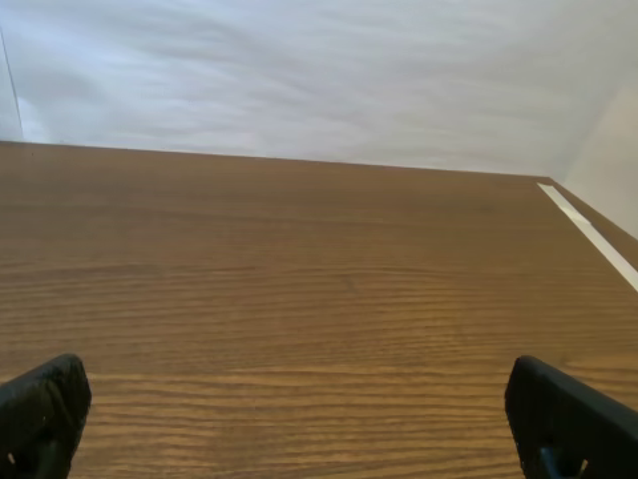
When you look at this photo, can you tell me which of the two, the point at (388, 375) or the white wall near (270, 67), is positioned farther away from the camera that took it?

the white wall near (270, 67)

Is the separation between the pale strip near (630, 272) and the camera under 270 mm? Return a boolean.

false

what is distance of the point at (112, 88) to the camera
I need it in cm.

53.6 cm

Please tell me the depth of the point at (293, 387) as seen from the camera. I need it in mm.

305 mm

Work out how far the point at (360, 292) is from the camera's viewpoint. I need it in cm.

40.7 cm

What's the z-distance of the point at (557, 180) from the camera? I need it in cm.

76.7 cm

